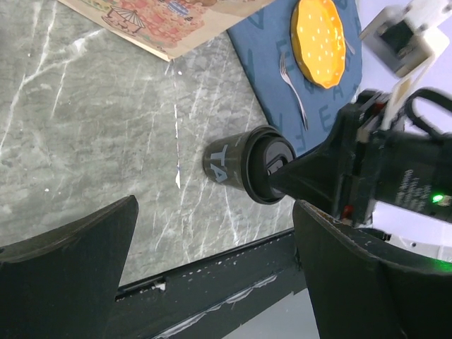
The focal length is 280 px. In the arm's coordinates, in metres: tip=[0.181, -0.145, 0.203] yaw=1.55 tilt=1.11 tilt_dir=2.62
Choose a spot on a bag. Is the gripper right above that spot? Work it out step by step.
Bag: at (167, 27)
Spot straight below the gripper: (92, 189)
Offset right in the image ≈ 0.043 m
Offset up in the image ≈ 0.162 m
Image right, in the arm's axes = (cos(yaw), sin(yaw)) = (cos(1.55), sin(1.55)) = (0.021, 1.000)
Image up, in the arm's axes = (-sin(yaw), cos(yaw)) = (-1.000, 0.021)
Move = offset right · image right + offset up · image up = 0.043 · (0.021, 1.000) + 0.162 · (-1.000, 0.021) = (-0.161, 0.046) m
New position = tip + move = (0.181, -0.145) + (-0.161, 0.046) = (0.020, -0.099) m
Distance to move = √((-0.161)² + 0.046²) = 0.167 m
Lined up (within 0.02 m)? 0.167 ≥ 0.02, so no
